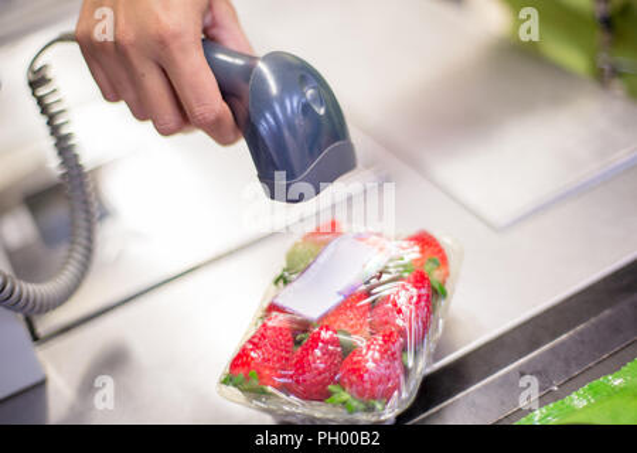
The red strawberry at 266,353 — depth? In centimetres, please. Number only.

69.7

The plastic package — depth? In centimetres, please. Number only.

70.1

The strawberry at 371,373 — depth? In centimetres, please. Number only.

67.3

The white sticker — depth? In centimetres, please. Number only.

72.7

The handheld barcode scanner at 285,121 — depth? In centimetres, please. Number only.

66.1

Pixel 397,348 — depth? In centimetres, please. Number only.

68.8

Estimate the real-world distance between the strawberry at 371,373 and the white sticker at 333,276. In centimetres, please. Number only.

8.0

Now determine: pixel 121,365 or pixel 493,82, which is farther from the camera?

pixel 493,82

